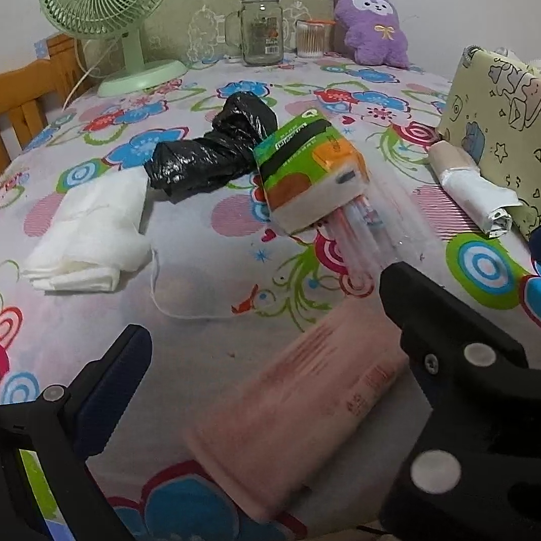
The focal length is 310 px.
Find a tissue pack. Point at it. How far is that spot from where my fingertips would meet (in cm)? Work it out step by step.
Where the fingertips would meet: pixel (277, 320), depth: about 13.1 cm
Tissue pack: pixel (311, 174), depth: about 15.2 cm
Ahead = object depth - fingertip depth = 15.2 - 13.1 = 2.1 cm
Right of the fingertips: about 1.7 cm
Down from the fingertips: about -6.7 cm
Straight-line distance = sqrt(ahead^2 + right^2 + down^2) = sqrt(2.1^2 + 1.7^2 + (-6.7)^2) = 7.2 cm
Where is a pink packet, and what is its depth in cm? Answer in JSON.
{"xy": [301, 407], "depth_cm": 9.6}
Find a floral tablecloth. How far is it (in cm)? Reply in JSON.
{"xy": [194, 270], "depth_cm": 15.3}
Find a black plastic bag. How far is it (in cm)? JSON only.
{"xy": [210, 153], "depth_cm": 19.3}
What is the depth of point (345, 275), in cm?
14.9
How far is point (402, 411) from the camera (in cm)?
9.7
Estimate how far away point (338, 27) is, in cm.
55.0
